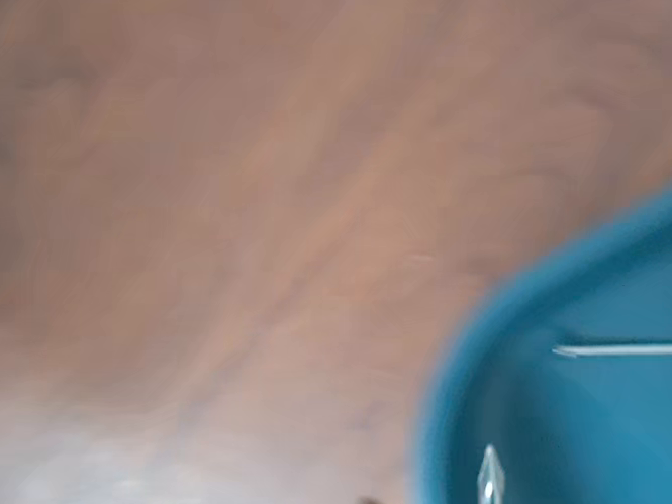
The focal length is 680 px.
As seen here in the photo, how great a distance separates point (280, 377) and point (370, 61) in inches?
3.72

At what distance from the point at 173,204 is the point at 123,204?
1.5 cm

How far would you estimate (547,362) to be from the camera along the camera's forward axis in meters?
0.200

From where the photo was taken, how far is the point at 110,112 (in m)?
0.236

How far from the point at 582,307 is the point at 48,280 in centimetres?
16.3

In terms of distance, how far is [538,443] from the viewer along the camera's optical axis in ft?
0.649

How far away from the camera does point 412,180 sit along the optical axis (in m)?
0.216

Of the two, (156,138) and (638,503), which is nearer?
(638,503)

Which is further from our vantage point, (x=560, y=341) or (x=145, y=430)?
(x=145, y=430)

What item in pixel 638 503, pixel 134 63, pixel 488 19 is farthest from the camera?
pixel 134 63

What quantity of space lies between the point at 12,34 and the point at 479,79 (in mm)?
140

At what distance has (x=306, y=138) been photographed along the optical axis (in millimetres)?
224

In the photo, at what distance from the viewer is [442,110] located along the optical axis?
0.708 feet

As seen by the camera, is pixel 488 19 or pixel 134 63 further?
pixel 134 63

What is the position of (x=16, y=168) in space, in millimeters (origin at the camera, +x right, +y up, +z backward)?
(-91, 21, -240)

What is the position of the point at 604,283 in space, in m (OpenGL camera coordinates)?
(0.081, -0.008, -0.196)

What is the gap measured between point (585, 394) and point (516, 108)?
0.085 metres

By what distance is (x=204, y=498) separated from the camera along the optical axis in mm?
221

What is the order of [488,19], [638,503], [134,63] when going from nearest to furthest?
1. [638,503]
2. [488,19]
3. [134,63]

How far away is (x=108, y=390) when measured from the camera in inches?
9.03

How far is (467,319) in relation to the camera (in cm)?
20.8

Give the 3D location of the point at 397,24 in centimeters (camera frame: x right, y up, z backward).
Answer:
(2.1, 6.4, -22.1)

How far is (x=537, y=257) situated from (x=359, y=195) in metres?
0.057
